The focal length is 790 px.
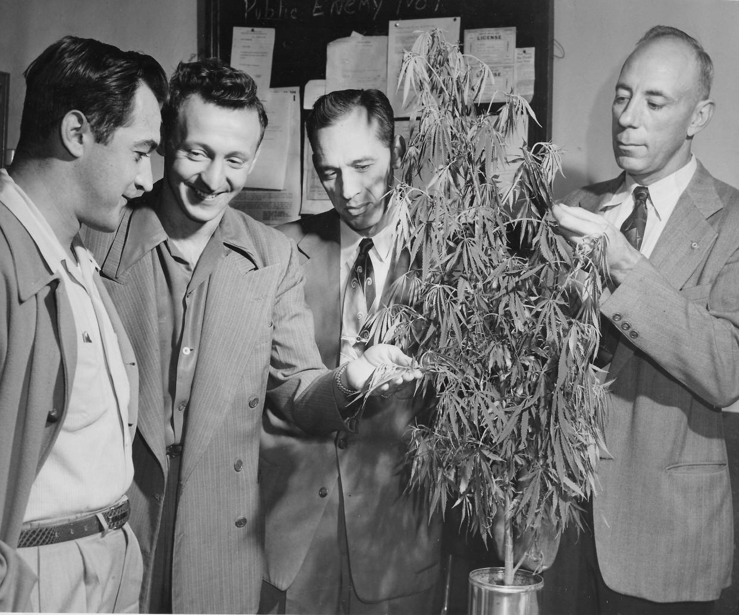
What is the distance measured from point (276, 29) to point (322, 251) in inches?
26.4

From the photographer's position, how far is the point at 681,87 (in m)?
2.09

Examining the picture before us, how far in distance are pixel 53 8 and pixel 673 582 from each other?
7.59ft

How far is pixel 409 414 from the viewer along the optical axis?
215 centimetres

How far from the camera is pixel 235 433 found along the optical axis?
2.07m

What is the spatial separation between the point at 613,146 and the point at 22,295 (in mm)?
1529

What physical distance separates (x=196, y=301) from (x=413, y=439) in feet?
2.20

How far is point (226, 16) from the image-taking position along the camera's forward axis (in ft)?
7.57

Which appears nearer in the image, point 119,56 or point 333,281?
point 119,56

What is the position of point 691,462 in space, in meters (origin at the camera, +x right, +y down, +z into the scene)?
(0.82, 0.40, 2.02)

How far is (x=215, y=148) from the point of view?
204 centimetres

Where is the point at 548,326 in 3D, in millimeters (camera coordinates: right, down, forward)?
(410, 44, 1802)

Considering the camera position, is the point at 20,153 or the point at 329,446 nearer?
the point at 20,153

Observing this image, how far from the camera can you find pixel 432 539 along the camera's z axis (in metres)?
2.20

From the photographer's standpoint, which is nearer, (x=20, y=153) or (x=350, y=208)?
(x=20, y=153)

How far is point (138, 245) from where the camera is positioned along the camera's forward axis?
2.05 meters

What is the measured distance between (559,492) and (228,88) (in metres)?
1.33

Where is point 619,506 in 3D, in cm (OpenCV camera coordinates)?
(65, 52, 204)

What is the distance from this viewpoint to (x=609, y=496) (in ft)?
6.72

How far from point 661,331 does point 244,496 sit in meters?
1.15

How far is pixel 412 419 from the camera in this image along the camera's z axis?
215 cm
